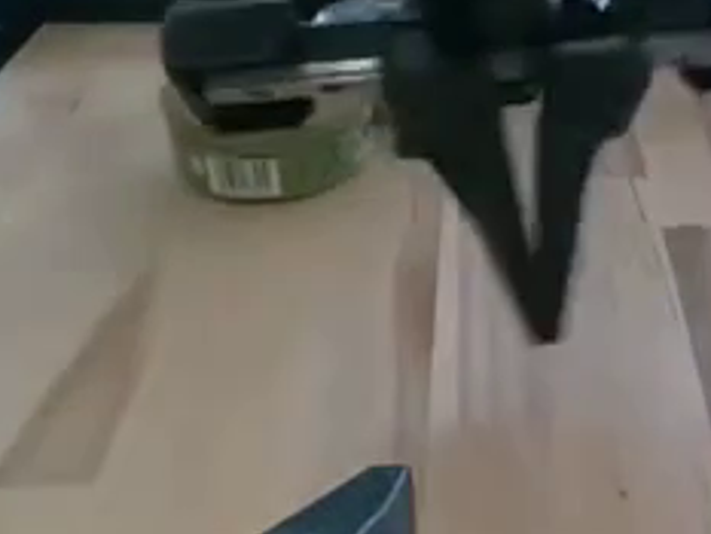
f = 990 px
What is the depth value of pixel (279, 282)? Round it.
38 centimeters
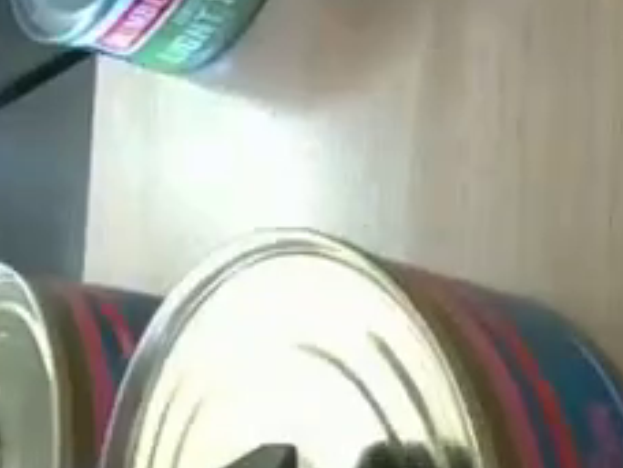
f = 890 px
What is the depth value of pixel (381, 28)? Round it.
18 centimeters
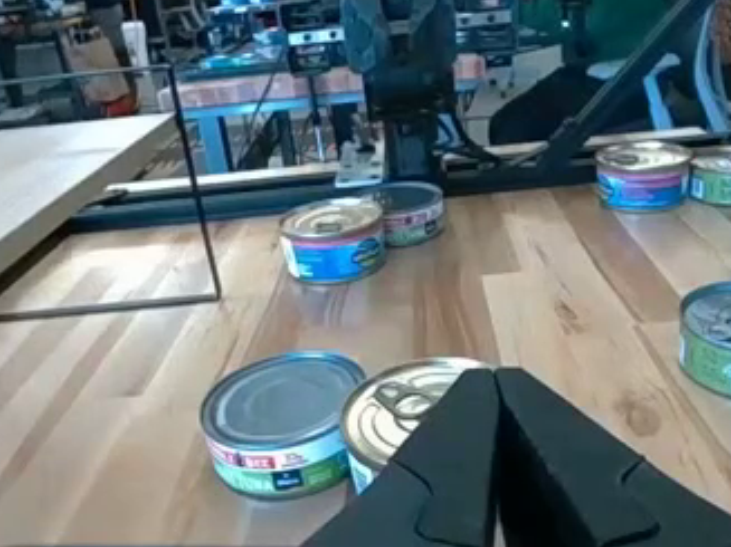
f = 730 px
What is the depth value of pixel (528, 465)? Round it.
8 centimeters
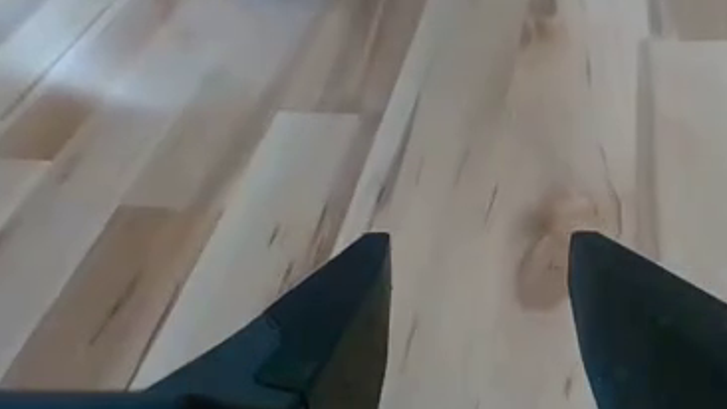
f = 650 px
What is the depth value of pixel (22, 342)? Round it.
21 centimeters
